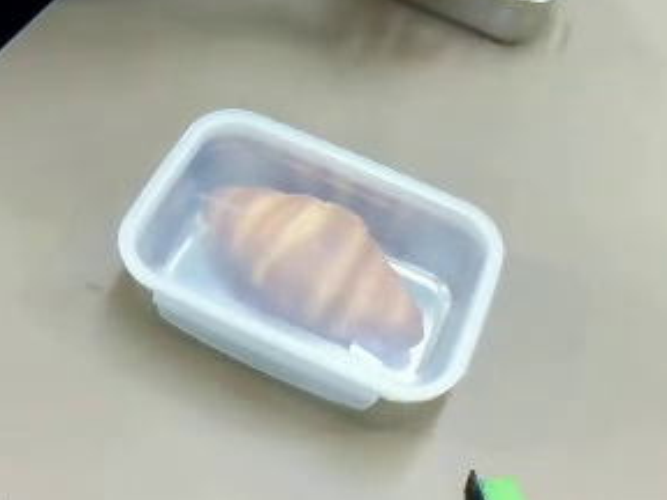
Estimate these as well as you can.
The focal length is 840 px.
The spot at (651, 121) is at a depth of 25 inches.
Seen from the camera, the spot at (628, 163) lies at a depth of 24 inches.
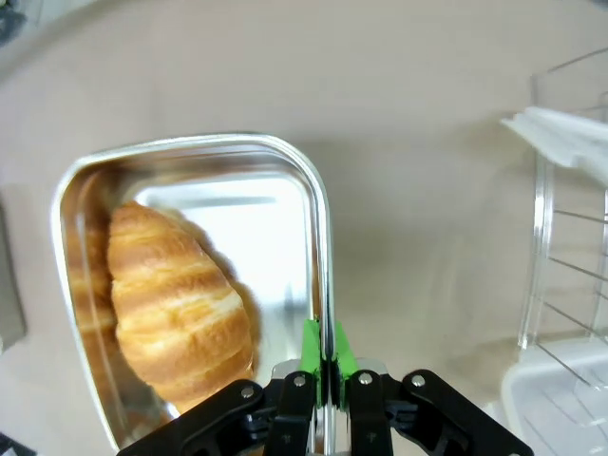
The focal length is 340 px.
The spot at (264, 73) is at a depth of 9 inches.
Seen from the camera, the spot at (218, 285) lies at a depth of 6 inches.
